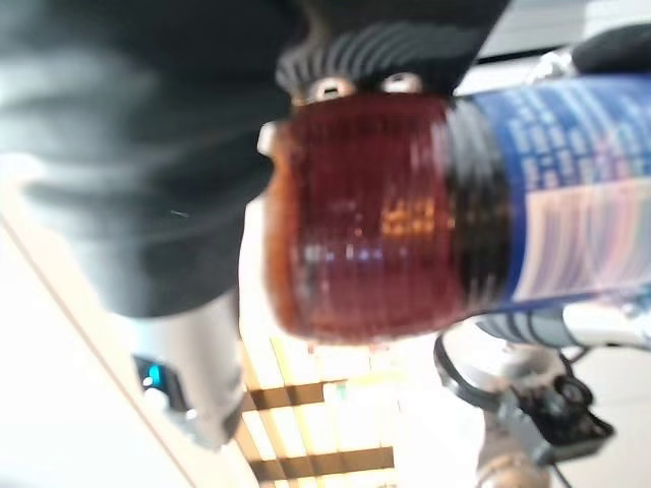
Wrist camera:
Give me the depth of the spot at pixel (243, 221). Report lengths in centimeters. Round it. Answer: ~7cm
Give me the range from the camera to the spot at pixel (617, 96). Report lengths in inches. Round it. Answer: ~3in
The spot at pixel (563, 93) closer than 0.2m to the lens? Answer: Yes
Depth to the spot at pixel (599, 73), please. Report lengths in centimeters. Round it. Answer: ~9cm
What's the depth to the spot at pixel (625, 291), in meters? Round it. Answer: ~0.08m
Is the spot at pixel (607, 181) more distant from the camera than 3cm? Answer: Yes
